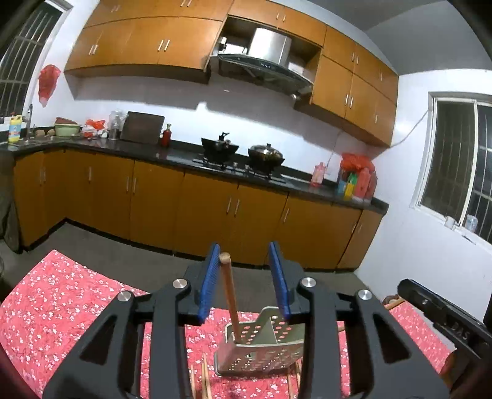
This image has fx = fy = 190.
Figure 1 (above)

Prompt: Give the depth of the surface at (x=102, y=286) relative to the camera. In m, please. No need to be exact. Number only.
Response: 0.3

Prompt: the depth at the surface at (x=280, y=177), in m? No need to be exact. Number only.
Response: 1.7

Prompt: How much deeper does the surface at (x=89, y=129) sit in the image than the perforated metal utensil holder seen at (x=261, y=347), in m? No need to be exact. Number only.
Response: 1.1

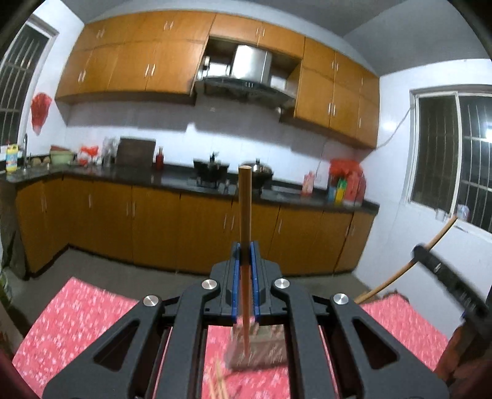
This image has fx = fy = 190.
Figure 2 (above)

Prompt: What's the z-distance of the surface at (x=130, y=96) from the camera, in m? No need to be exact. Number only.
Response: 1.4

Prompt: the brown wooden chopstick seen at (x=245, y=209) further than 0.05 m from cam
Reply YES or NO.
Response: YES

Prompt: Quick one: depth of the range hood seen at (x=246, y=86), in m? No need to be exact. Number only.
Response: 1.3

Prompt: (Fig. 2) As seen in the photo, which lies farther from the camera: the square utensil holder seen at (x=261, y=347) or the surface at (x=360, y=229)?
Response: surface at (x=360, y=229)

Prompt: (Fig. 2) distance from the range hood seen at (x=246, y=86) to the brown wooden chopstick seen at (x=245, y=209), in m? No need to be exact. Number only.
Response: 1.5

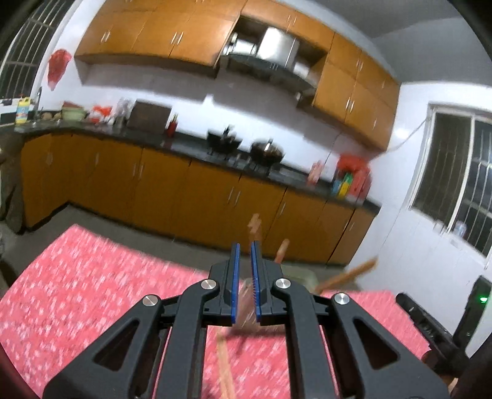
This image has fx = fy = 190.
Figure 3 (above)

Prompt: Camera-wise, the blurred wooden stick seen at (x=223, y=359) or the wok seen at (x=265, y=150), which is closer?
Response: blurred wooden stick

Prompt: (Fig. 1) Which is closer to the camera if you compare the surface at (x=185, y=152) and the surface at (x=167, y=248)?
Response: surface at (x=167, y=248)

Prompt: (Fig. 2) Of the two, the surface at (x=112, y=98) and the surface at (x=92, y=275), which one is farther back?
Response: surface at (x=112, y=98)

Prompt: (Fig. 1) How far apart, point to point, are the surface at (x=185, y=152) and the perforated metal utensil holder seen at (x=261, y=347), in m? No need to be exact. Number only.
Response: 1.6

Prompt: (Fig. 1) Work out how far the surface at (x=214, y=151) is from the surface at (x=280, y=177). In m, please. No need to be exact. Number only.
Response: 0.6

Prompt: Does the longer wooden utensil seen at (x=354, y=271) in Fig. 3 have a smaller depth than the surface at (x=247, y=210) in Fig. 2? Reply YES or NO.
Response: NO

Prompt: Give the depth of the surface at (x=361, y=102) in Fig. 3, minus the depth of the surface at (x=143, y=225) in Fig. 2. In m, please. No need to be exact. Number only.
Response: 0.2

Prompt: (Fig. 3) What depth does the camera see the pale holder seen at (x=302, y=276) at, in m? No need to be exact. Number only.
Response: 0.3

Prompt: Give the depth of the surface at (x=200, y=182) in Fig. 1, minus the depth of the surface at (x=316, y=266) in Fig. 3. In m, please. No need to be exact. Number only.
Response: -0.6

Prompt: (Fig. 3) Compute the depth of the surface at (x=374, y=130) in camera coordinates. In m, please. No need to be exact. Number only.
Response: 1.6

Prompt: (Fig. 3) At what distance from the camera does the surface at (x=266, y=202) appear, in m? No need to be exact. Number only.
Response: 1.5

